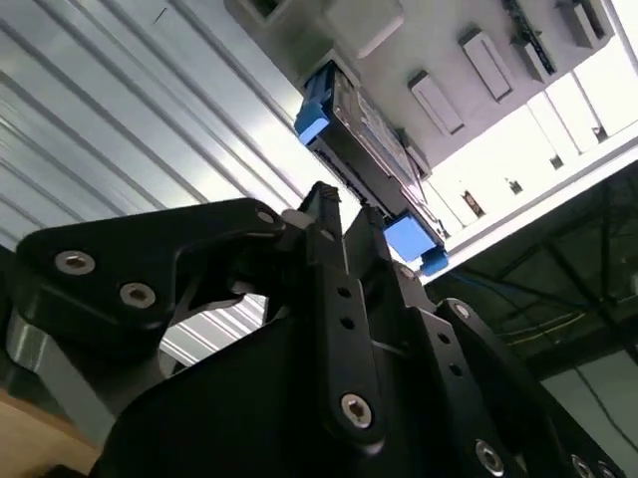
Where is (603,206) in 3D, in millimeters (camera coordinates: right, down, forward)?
(898, -96, 1225)

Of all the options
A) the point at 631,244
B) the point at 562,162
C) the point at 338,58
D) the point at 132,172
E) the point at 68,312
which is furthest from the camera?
the point at 631,244

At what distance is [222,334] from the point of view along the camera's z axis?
0.501m

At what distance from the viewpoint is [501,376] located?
0.324 feet

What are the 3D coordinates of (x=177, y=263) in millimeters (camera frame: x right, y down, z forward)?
(-29, 6, 84)

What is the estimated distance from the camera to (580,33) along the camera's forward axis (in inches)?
10.99

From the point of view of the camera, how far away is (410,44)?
0.989 feet

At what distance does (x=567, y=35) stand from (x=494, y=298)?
127.4 cm

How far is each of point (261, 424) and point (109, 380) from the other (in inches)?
1.03

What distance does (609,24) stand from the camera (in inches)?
10.58

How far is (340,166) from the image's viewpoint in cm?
20.4

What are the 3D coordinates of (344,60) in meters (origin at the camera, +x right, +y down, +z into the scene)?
(0.021, -0.137, 0.304)

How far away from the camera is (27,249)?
0.217 feet

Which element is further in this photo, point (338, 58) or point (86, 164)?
point (86, 164)

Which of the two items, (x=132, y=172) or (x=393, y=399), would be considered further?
(x=132, y=172)

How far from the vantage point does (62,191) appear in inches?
15.68

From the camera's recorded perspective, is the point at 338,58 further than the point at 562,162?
No

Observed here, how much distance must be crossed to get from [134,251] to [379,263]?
0.241ft

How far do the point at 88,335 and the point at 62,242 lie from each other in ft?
0.060

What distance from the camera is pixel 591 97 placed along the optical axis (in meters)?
0.325

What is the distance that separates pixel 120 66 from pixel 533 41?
32.3 centimetres

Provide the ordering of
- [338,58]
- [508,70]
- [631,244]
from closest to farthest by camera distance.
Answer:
1. [338,58]
2. [508,70]
3. [631,244]

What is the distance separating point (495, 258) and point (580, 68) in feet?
3.669
